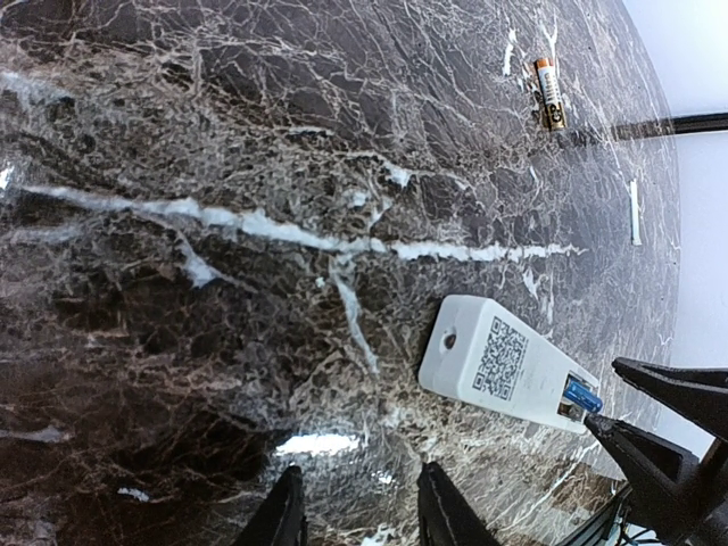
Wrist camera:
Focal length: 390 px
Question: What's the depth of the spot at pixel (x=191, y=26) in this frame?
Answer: Approximately 8.2 centimeters.

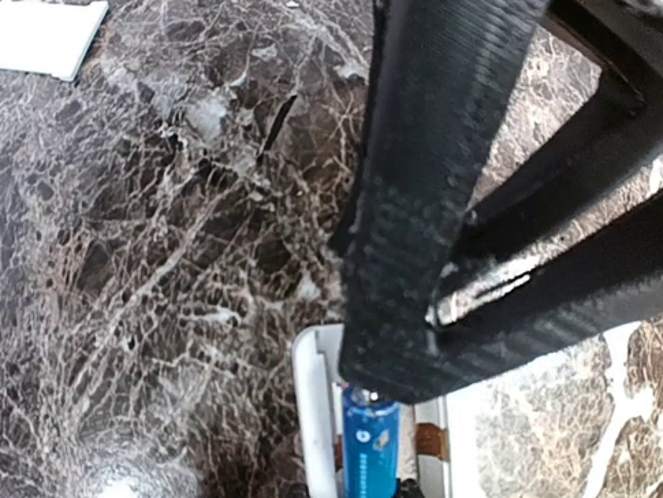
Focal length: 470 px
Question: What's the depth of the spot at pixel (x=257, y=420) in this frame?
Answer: Approximately 10.4 centimeters.

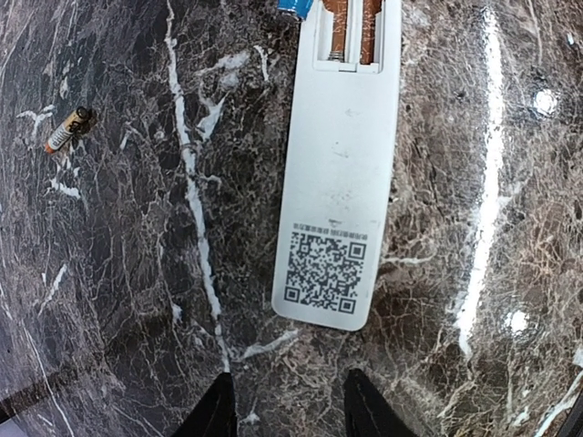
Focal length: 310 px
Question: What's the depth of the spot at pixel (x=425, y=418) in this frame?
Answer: Approximately 11.7 centimeters.

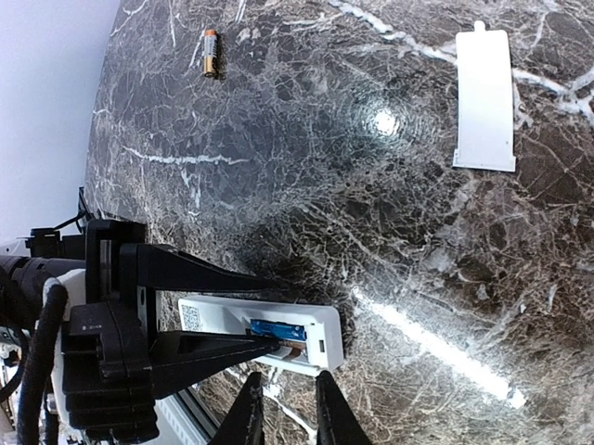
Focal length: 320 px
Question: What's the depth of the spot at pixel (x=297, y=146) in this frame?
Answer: Approximately 18.0 centimeters.

